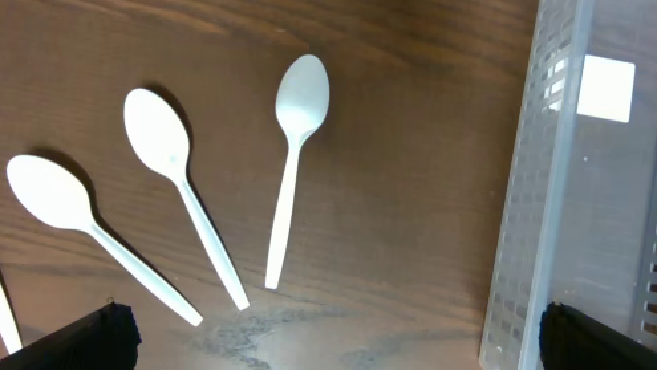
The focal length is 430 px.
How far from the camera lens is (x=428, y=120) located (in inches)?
12.25

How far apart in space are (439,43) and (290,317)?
226 millimetres

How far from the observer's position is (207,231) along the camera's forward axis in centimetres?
30.5

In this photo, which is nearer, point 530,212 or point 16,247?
point 530,212

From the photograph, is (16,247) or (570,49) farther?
(16,247)

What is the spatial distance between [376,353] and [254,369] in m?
0.09

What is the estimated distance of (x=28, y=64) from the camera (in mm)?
312

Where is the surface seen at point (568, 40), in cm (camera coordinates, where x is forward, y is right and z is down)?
(23.6, 13.5, -8.1)

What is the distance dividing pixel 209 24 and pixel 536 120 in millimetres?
239

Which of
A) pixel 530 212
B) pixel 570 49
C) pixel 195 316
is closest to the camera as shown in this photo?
pixel 570 49

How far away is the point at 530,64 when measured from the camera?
1.009 ft

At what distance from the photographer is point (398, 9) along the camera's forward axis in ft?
1.03

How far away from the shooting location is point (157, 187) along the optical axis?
1.009 feet

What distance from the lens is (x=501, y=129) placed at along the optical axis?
1.021ft

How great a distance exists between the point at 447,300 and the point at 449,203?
0.225 feet

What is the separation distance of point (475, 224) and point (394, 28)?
155 mm

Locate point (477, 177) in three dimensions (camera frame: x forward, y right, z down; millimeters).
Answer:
(309, 107, -6)

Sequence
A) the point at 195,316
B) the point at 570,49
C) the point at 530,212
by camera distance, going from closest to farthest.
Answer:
the point at 570,49 → the point at 530,212 → the point at 195,316

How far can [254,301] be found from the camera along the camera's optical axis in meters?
0.30

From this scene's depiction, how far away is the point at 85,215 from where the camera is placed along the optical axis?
30.1 cm

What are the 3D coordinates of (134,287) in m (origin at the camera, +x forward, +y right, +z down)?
(0.304, -0.136, 0.072)

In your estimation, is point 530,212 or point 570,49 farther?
point 530,212

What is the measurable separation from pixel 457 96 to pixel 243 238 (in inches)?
7.28
